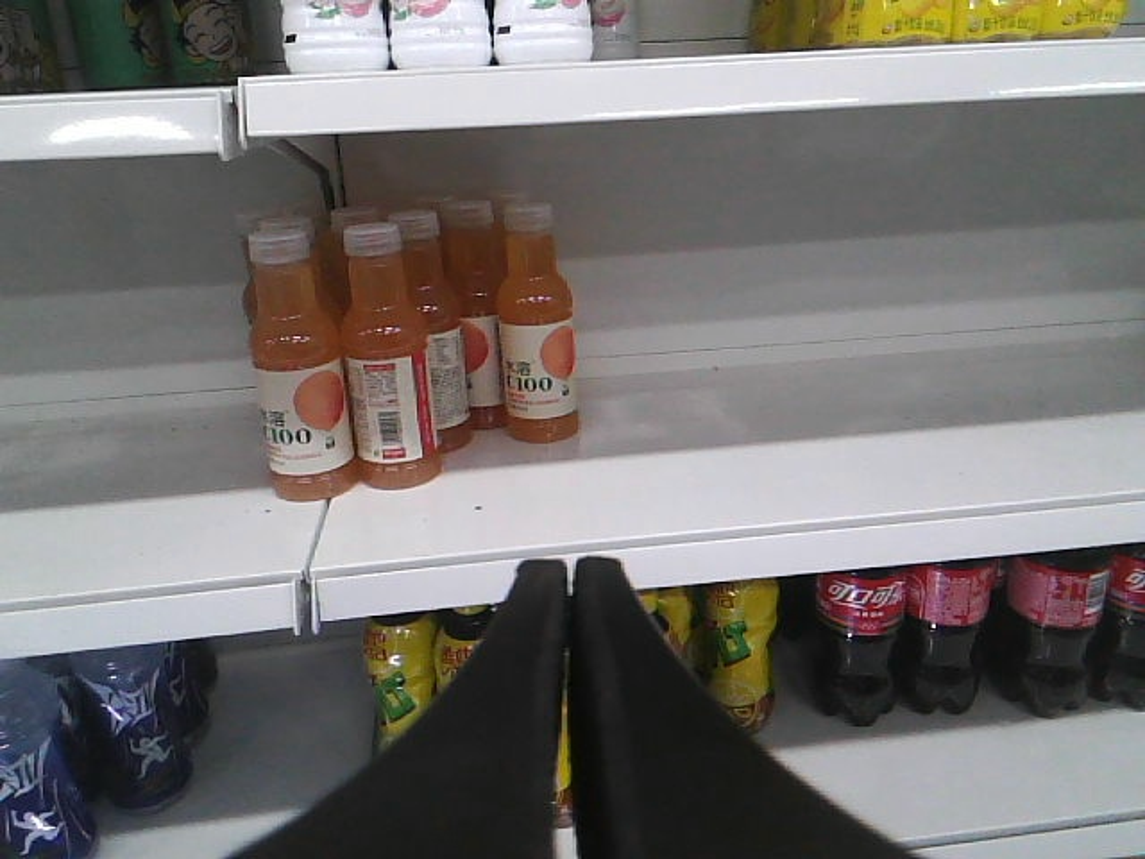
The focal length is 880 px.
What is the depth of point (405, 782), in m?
0.07
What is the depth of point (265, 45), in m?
0.76
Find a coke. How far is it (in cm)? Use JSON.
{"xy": [861, 603], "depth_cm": 79.3}
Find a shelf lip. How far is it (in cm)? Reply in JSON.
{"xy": [288, 106], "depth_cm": 46.5}
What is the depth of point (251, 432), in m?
0.81
